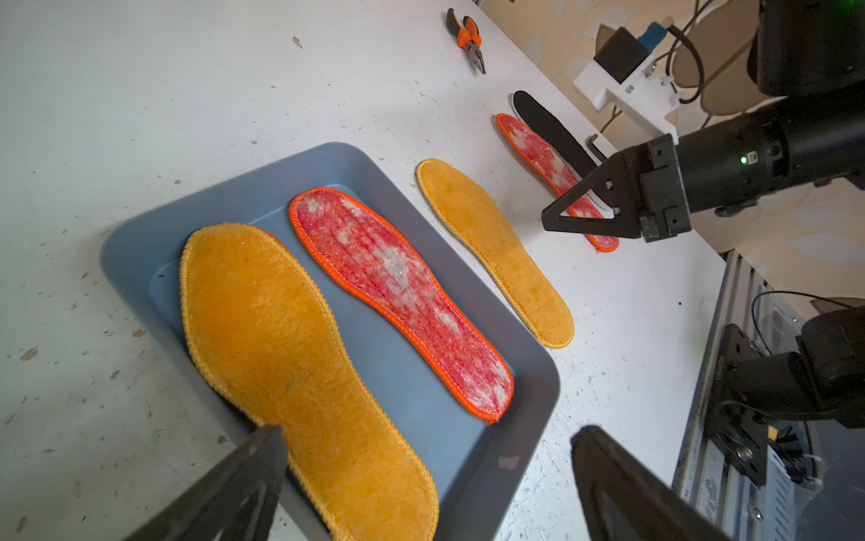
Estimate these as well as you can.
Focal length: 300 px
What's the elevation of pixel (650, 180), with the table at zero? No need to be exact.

Its height is 13 cm.

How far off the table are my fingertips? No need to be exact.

I'd estimate 13 cm.

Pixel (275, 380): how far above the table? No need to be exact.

It's 2 cm up.

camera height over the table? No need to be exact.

The camera is at 23 cm.

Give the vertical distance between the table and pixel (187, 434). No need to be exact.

Its height is 0 cm.

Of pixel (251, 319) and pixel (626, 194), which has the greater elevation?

It's pixel (626, 194).

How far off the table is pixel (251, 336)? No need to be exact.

It's 2 cm up.

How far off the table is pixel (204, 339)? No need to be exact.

It's 2 cm up.

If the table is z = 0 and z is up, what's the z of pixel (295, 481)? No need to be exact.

It's 0 cm up.

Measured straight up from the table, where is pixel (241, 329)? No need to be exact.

It's 2 cm up.

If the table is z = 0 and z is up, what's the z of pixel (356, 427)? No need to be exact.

It's 2 cm up.

